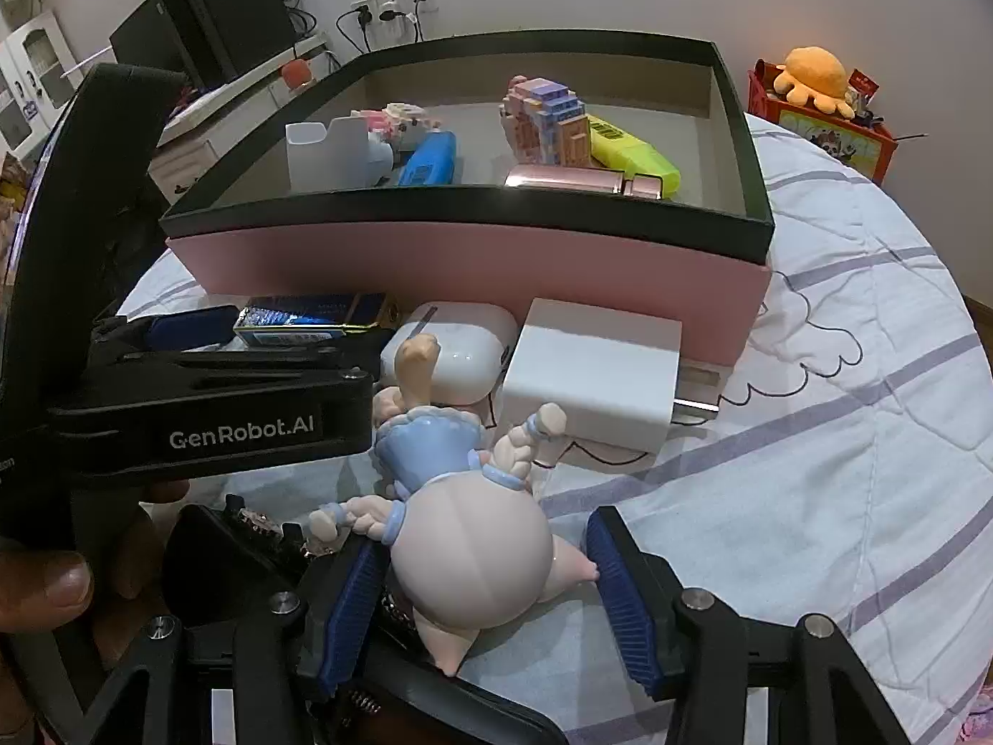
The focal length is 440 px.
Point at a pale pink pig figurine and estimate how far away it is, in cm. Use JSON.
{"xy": [478, 553], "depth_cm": 9.0}
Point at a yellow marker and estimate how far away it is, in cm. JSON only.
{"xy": [617, 149], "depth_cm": 18.3}
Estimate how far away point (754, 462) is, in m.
0.118
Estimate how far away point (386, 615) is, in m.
0.105
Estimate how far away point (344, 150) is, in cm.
18.6
